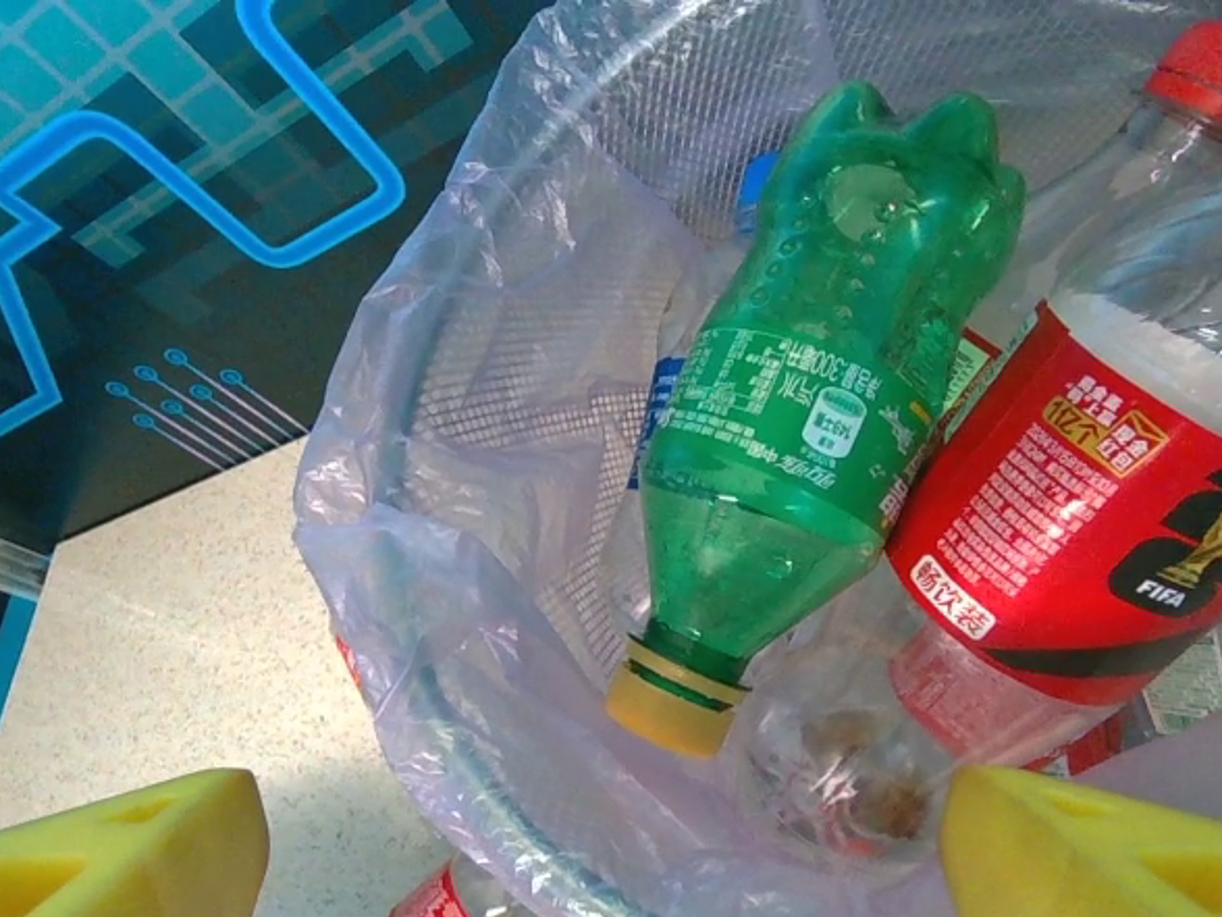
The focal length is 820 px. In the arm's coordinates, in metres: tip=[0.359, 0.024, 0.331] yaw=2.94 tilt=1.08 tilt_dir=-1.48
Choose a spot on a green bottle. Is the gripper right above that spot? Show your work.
Green bottle: pixel (786, 446)
Spot straight below the gripper: (761, 869)
Offset right in the image ≈ 0.015 m
Offset up in the image ≈ 0.083 m
Image right, in the arm's axes = (cos(yaw), sin(yaw)) = (cos(2.94), sin(2.94)) = (-0.980, 0.200)
Image up, in the arm's axes = (-sin(yaw), cos(yaw)) = (-0.200, -0.980)
Move = offset right * image right + offset up * image up = 0.015 * (-0.980, 0.200) + 0.083 * (-0.200, -0.980) = (-0.031, -0.078) m
New position = tip + move = (0.359, 0.024) + (-0.031, -0.078) = (0.328, -0.054) m
Distance to move = sqrt((-0.031)^2 + (-0.078)^2) = 0.084 m
Lined up (within 0.02 m)? 0.084 >= 0.02, so no
